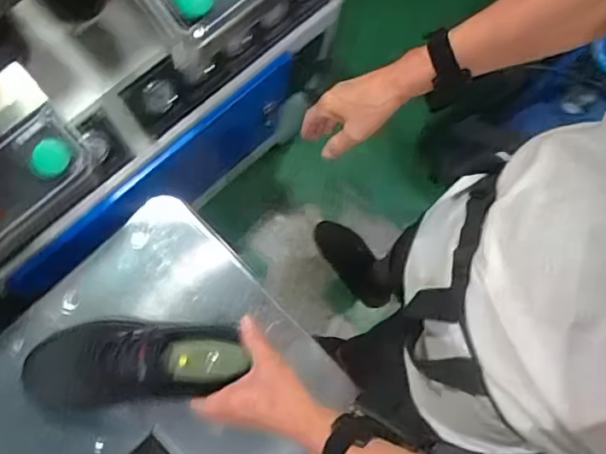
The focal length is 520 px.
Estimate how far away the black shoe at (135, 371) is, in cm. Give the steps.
Opposite edges: (21, 377), (246, 349)
True size across the line of sight ≈ 26.8 cm
Size in pixels = sqrt((246 - 21)^2 + (377 - 349)^2) = 227 px
Depth = focal length * true size / size in pixels = 520 * 26.8 / 227 = 61.4 cm
